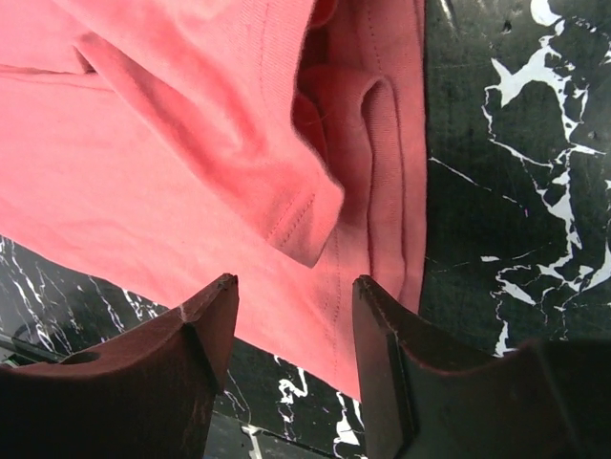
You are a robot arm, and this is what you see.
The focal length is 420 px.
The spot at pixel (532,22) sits 4.6 inches from the camera.
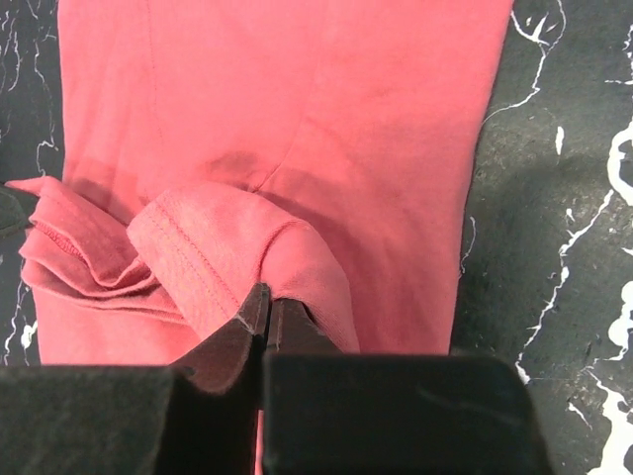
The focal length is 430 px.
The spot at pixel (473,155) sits 6.8 inches from the camera.
